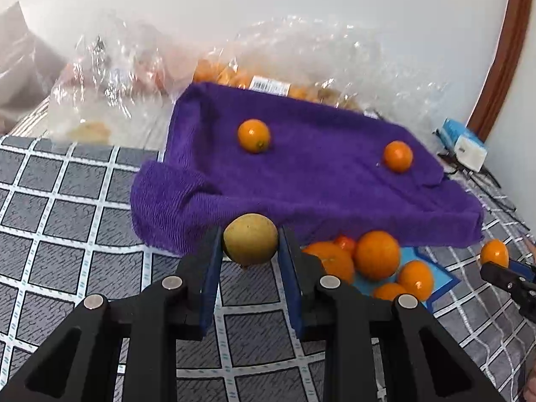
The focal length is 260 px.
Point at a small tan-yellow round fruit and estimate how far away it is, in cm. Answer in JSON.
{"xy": [250, 238], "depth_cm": 10.8}
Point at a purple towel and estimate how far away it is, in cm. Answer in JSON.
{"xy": [321, 180], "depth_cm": 25.2}
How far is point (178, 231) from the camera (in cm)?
14.0
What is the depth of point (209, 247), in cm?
10.1
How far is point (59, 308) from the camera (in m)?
0.103
